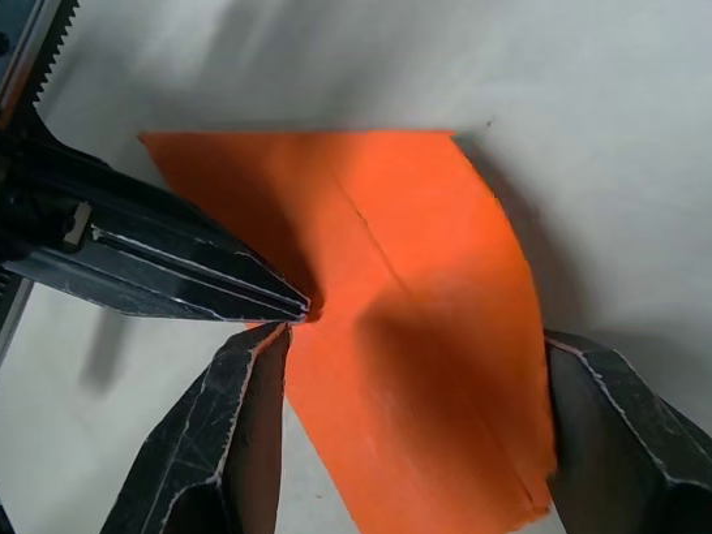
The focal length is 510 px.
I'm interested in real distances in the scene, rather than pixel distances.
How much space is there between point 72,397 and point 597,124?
173 mm

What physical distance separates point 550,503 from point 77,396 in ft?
0.489

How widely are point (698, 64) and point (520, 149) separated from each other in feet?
0.112

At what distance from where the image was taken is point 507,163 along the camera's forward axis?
0.106 m

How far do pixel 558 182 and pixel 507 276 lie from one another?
0.072 feet

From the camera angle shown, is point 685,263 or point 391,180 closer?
point 685,263

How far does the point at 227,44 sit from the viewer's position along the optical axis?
0.486ft

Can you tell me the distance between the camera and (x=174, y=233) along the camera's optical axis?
0.115 meters

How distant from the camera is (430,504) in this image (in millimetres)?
100

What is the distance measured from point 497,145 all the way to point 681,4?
1.62 inches

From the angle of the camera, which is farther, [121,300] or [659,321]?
[121,300]

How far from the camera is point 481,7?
0.114m

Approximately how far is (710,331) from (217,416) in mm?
82

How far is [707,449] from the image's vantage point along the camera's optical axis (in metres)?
0.062

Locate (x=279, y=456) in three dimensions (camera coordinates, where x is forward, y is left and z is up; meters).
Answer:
(0.092, 0.014, -0.034)

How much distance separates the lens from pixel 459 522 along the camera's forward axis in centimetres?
9.6

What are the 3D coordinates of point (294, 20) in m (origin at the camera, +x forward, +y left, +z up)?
(0.139, 0.017, 0.067)

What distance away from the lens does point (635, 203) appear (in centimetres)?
9.4

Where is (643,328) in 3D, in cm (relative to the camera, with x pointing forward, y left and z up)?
(9.0, -5.2, -1.1)

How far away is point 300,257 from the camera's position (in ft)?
0.413
